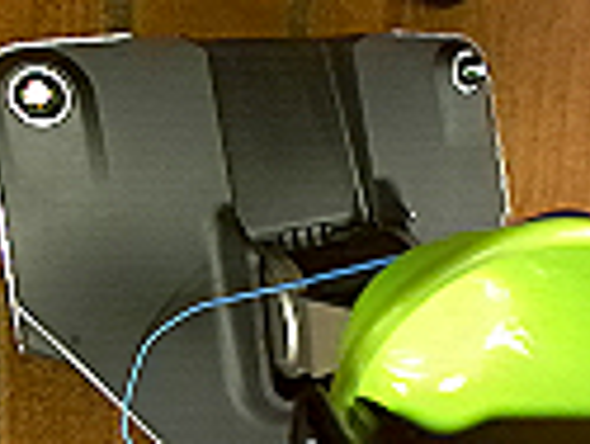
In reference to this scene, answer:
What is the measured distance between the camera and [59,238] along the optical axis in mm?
390

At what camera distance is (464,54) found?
1.999 feet

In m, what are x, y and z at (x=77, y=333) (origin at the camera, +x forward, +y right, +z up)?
(0.392, -0.208, -0.106)

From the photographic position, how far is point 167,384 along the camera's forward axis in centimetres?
41.1

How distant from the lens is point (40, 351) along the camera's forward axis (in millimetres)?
393

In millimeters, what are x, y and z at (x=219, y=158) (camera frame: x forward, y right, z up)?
(451, -81, 68)

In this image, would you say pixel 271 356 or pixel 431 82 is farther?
pixel 431 82

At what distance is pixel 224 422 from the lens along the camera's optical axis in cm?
42.4

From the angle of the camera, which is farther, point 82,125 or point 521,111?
point 521,111

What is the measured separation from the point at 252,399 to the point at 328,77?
15.82 inches

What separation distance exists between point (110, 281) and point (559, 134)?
1205mm

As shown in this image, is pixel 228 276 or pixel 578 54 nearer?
pixel 228 276

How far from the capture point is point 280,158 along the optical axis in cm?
52.0

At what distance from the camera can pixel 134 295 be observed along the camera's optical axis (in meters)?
0.412

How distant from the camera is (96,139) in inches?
15.88

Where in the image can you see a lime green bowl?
(502, 333)

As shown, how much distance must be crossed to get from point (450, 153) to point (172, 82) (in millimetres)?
394

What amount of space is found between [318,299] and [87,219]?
0.235 meters
